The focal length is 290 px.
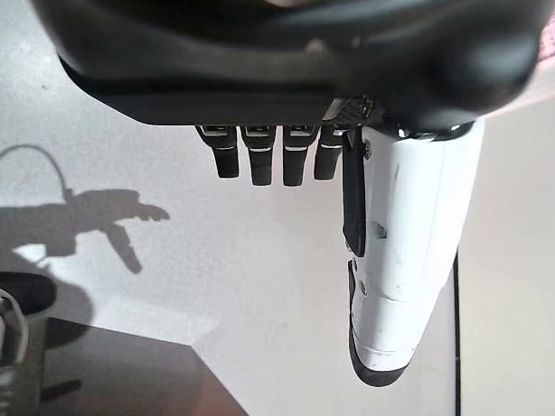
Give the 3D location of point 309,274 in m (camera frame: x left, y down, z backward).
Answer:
(-0.091, 0.190, -0.836)

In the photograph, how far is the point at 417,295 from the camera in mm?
76

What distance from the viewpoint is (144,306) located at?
0.552 m

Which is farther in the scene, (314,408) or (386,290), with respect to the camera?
(314,408)

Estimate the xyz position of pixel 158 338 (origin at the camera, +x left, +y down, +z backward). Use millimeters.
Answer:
(224, 246, -560)

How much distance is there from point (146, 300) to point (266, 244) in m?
0.302

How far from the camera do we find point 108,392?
33.9cm

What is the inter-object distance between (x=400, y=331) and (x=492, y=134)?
6.246ft

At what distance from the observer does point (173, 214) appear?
609mm

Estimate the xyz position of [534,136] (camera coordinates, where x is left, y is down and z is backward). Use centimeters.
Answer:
(-125.8, -35.0, -140.7)

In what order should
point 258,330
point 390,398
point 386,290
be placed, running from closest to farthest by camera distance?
point 386,290 < point 258,330 < point 390,398

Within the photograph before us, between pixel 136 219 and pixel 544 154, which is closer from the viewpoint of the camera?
pixel 136 219

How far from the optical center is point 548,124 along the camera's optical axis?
137.7 cm

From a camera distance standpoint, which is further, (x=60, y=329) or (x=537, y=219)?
(x=537, y=219)

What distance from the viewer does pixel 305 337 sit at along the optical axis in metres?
0.798

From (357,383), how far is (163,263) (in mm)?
720

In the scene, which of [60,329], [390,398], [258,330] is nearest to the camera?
[60,329]

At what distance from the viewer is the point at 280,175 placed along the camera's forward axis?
0.814m

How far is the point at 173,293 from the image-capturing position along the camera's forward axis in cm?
58.8

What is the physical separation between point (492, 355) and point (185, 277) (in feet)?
4.693

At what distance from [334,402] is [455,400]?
866 mm

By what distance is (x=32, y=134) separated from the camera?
0.480m

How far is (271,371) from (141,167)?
55.4 centimetres
